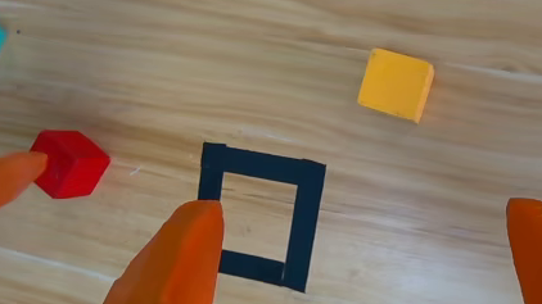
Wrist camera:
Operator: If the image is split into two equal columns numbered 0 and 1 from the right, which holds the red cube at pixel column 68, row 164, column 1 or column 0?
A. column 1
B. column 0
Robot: A
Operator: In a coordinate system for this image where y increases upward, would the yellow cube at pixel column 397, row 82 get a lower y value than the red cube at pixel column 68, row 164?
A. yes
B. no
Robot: B
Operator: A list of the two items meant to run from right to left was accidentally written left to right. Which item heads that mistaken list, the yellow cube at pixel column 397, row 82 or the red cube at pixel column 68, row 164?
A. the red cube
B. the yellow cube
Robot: A
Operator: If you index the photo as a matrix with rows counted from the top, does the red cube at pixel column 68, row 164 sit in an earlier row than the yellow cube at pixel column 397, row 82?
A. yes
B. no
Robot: B
